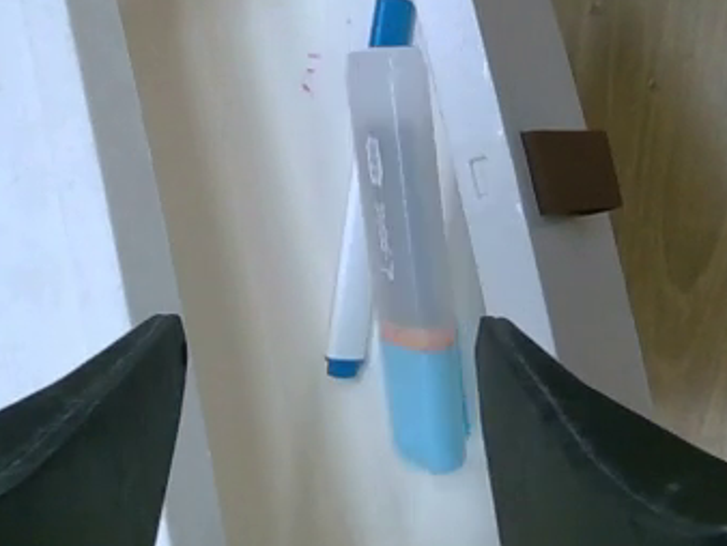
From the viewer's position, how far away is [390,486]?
27.3cm

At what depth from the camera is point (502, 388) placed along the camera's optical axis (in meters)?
0.12

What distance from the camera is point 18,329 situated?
0.812 ft

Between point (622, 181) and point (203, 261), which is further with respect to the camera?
point (622, 181)

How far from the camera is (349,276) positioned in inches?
10.75

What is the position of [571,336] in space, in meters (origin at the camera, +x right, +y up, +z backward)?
(0.047, -0.014, -0.191)

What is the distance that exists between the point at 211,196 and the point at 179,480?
119mm

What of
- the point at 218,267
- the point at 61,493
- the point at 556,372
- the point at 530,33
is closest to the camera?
the point at 61,493

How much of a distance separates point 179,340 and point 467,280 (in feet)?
0.40

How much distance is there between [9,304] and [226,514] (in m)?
0.11

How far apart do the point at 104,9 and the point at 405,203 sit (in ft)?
0.33

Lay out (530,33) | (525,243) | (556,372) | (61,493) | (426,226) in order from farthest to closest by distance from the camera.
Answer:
(426,226) > (530,33) > (525,243) > (556,372) > (61,493)

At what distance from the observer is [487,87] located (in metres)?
0.18

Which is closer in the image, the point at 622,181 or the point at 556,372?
the point at 556,372

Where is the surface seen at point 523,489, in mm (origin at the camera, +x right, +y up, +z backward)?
(20, -27, -108)

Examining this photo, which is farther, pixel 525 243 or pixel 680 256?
pixel 680 256

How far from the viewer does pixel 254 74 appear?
296mm

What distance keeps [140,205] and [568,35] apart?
0.838 ft

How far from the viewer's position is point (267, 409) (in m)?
0.29

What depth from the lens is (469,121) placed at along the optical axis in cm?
18.8

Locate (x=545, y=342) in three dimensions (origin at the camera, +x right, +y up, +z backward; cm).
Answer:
(3.9, -1.5, -18.1)

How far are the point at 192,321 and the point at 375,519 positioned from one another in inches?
3.67

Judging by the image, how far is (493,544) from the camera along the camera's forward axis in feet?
0.84
